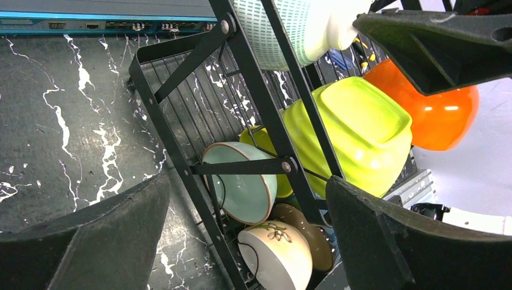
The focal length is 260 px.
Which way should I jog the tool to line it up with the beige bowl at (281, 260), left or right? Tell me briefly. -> Right for the beige bowl at (281, 260).
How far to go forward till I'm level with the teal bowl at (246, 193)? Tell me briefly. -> Roughly 4.2 inches ahead of the tips.
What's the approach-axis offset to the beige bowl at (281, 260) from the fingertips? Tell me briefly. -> About 0.6 inches along the axis.
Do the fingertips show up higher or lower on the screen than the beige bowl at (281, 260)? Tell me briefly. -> The fingertips are higher in the photo.
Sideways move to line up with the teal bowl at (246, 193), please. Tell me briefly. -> Estimate: 0.2 inches to the left.
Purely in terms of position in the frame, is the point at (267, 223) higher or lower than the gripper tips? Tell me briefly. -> The point at (267, 223) is lower in the frame.
